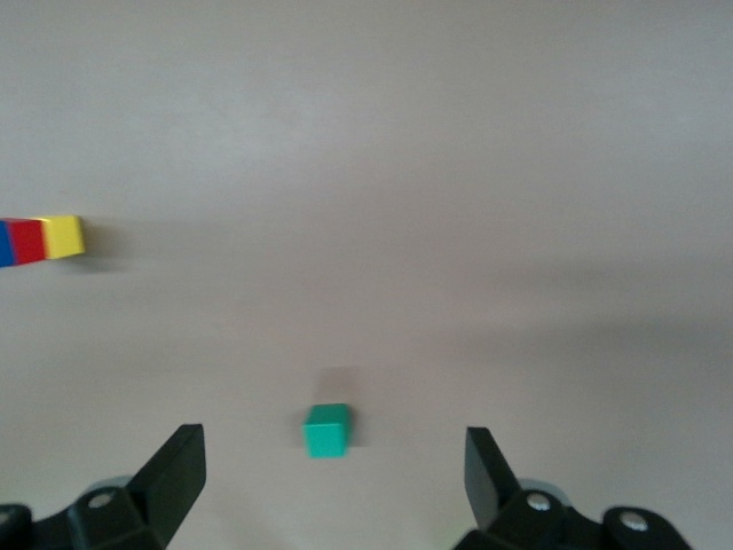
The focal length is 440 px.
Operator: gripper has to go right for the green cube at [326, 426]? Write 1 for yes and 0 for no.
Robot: 0
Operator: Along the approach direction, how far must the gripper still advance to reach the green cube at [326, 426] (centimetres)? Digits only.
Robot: 36.5
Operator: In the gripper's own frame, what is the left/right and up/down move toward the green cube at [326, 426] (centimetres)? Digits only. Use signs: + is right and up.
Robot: (-3.8, -16.8)
